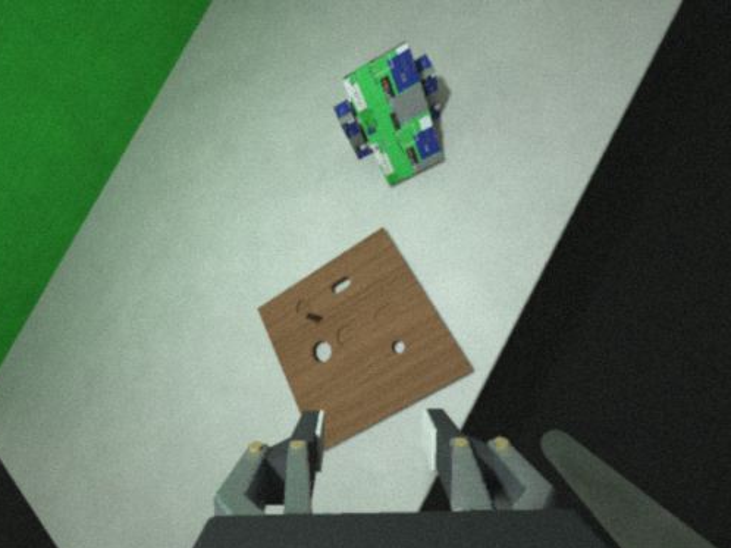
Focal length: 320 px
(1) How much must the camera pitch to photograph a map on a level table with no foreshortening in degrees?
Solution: 21
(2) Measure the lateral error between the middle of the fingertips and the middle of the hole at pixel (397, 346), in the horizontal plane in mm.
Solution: 50
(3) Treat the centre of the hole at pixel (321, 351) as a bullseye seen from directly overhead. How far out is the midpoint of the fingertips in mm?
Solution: 131
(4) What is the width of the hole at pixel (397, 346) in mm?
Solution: 15
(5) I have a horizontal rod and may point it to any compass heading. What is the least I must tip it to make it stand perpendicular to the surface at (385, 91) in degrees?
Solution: 33
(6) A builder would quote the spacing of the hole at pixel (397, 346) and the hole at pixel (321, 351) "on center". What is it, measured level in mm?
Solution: 98
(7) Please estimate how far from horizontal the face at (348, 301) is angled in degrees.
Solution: 0
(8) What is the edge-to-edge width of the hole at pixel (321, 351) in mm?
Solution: 26
